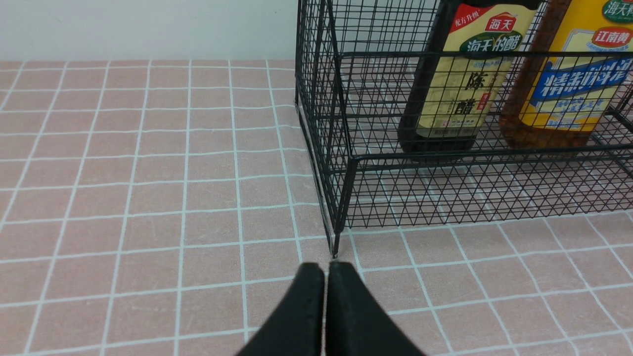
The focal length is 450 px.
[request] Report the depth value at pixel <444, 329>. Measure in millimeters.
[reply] Close to 338 millimeters.
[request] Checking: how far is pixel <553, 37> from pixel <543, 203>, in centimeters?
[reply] Somewhere around 16.1 centimeters.
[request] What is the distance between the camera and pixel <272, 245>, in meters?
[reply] That's 0.381 meters.
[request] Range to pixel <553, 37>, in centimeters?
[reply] I'd estimate 37.1 centimeters.
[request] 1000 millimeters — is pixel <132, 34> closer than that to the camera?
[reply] yes
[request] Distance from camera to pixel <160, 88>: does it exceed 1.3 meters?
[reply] no
